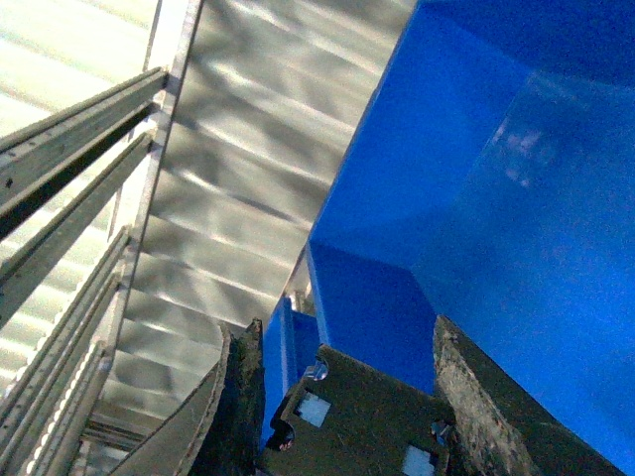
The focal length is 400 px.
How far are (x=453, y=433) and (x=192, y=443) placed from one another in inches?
1.96

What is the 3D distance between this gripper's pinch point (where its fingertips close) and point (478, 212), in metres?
0.403

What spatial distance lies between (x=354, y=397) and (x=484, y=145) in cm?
46.0

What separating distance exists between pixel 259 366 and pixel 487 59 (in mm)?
455

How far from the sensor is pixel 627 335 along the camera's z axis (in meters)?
0.265

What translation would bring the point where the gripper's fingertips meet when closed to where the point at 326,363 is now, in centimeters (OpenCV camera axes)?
(-0.6, 0.2, -1.8)

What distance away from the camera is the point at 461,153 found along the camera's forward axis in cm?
47.3

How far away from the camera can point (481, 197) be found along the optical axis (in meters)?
0.458

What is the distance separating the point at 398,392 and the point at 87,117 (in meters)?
0.648

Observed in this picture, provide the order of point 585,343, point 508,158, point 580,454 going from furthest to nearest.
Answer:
point 508,158 → point 585,343 → point 580,454

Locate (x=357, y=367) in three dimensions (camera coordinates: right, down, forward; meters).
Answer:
(0.009, 0.026, 0.084)

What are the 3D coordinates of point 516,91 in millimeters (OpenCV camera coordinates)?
(225, -171, 441)

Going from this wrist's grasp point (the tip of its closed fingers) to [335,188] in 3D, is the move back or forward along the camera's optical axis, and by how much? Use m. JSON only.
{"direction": "forward", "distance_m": 0.392}

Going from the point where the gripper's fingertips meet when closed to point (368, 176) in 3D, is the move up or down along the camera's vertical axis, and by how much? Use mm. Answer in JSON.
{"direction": "up", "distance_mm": 105}

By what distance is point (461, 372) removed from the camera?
0.249ft

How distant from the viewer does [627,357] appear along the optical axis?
260mm

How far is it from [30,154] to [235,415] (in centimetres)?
50.8

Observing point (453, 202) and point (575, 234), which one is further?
point (453, 202)

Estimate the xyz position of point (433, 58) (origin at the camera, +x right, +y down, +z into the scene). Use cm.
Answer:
(12.3, -19.7, 41.7)

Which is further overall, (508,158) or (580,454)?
(508,158)

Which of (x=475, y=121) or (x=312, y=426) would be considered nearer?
(x=312, y=426)

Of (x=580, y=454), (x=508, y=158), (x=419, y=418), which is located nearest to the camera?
(x=580, y=454)

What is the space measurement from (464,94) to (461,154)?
0.070 meters

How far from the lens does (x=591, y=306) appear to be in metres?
0.295

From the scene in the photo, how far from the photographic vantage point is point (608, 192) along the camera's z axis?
0.312 meters

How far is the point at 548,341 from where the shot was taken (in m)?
0.320

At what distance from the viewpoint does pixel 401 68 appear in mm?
421
